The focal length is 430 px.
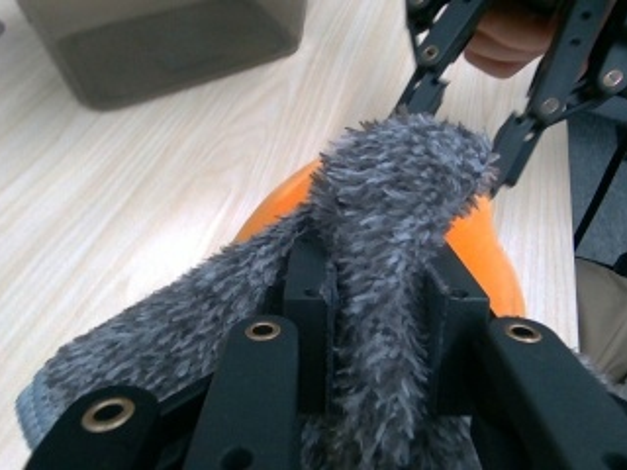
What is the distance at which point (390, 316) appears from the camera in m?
0.078

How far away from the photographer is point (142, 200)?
0.282 m

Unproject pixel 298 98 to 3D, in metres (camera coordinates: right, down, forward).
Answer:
(-0.012, -0.111, 0.348)

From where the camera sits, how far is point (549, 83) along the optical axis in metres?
0.153

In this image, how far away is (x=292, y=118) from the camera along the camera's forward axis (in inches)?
13.17

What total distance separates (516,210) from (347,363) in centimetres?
25.6

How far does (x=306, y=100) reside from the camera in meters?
0.348

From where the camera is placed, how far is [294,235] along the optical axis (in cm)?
10.5

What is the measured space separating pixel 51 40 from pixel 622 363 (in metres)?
0.487

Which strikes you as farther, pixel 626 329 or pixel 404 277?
pixel 626 329

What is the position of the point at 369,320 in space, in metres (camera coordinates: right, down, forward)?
(0.010, 0.016, 0.079)

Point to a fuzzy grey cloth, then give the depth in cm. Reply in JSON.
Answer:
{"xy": [385, 265], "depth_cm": 8.3}

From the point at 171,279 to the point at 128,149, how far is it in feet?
0.377

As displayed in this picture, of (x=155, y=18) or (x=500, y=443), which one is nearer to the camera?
(x=500, y=443)

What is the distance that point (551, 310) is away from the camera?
24.8cm

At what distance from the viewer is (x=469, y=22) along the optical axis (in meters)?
0.172

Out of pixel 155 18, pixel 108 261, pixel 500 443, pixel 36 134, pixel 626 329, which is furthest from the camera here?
pixel 626 329
